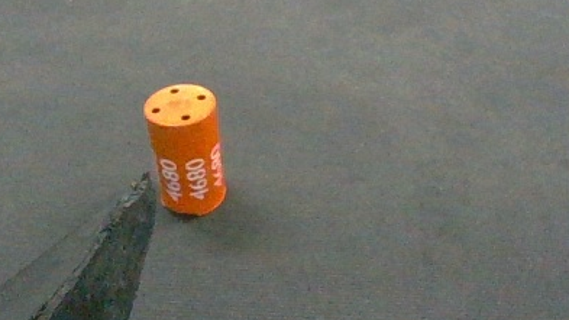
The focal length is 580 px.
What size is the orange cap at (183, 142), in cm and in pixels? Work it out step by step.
Physical span ≈ 8.7 cm
Edges: (178, 84), (191, 214)
Apparent span = √((191 - 178)² + (214 - 84)²) = 131 px
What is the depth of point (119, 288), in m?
0.09
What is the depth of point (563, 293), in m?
0.35
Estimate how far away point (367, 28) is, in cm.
65.0
